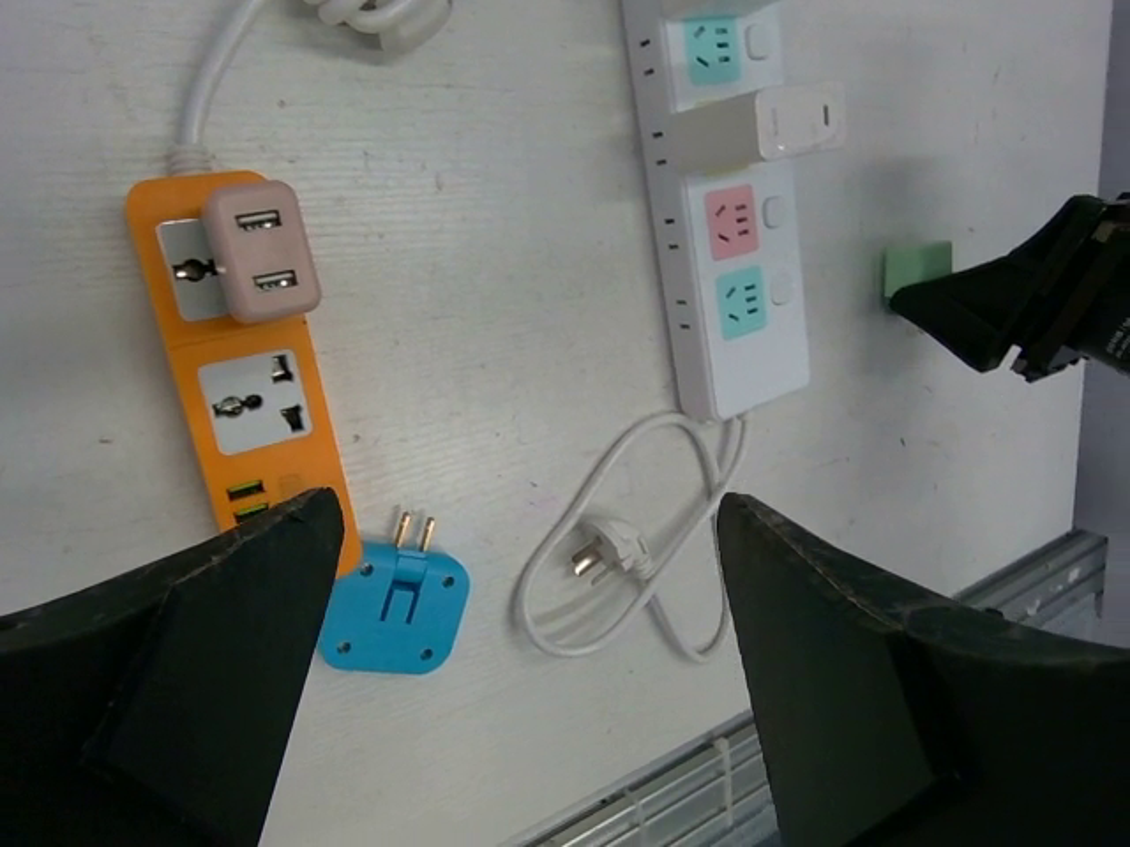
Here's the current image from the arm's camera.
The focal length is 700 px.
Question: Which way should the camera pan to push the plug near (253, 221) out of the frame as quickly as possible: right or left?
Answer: right

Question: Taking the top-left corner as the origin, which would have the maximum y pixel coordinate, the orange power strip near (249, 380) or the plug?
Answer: the orange power strip

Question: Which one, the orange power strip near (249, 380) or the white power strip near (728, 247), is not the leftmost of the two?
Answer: the white power strip

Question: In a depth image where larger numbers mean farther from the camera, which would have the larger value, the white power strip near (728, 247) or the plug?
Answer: the white power strip

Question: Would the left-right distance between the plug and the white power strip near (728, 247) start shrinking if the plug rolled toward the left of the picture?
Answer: no

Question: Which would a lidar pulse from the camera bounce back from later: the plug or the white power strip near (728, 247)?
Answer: the white power strip

